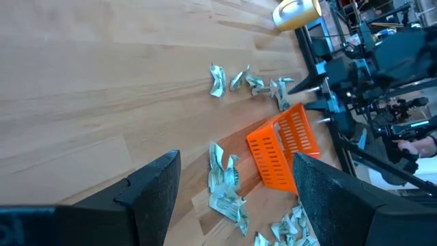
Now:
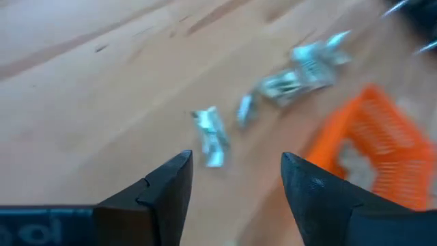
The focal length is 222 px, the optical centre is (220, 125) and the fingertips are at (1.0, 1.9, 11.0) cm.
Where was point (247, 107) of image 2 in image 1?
[237, 79]
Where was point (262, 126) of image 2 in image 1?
[240, 97]
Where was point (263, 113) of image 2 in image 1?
[243, 89]
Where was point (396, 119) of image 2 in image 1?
[305, 128]
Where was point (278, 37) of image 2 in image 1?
[259, 59]
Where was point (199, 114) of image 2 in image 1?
[214, 65]
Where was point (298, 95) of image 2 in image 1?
[261, 93]
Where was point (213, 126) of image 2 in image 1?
[221, 74]
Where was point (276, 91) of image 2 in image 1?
[253, 83]
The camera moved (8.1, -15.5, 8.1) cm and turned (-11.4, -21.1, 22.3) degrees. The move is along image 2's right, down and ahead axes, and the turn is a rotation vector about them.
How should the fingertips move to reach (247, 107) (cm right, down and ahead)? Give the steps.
In image 1: (237, 79)
Lens distortion: small
Without the rotation = (237, 79) rotated by (11.4, 21.1, -22.3) degrees = (296, 3)
Shift in y = 3 - 107 = -104 px
Pixels from centre = 3 - 125 = -122 px
Depth = (focal length * move down - pixels from centre * move ahead) / shift = (222 * (-15.5) - (-122) * 8.1) / (-104) = (-3441 - (-988.2)) / (-104) = -2452.8 / (-104) = 23.6 cm
Right of the camera = (x - centre x) * depth / focal length = (247 - 220) * 23.6 / 222 = 2.9 cm
Down from the camera = (y - centre y) * depth / focal length = (107 - 125) * 23.6 / 222 = -1.9 cm
From the fingertips = (right, down, depth) - fingertips = (2.9, -1.9, 23.6) - (1.0, 1.9, 11.0) = (1.9, -3.8, 12.6) cm
Between the fingers? no
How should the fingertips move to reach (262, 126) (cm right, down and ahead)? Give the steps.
In image 1: (240, 97)
Lens distortion: small
Without the rotation = (240, 97) rotated by (11.4, 21.1, -22.3) degrees = (307, 22)
Shift in y = 22 - 126 = -104 px
Pixels from centre = 22 - 125 = -103 px
Depth = (focal length * move down - pixels from centre * move ahead) / shift = (222 * (-15.5) - (-103) * 8.1) / (-104) = (-3441 - (-834.3)) / (-104) = -2606.7 / (-104) = 25.1 cm
Right of the camera = (x - centre x) * depth / focal length = (262 - 220) * 25.1 / 222 = 4.7 cm
Down from the camera = (y - centre y) * depth / focal length = (126 - 125) * 25.1 / 222 = 0.1 cm
From the fingertips = (right, down, depth) - fingertips = (4.7, 0.1, 25.1) - (1.0, 1.9, 11.0) = (3.7, -1.8, 14.1) cm
Between the fingers? no
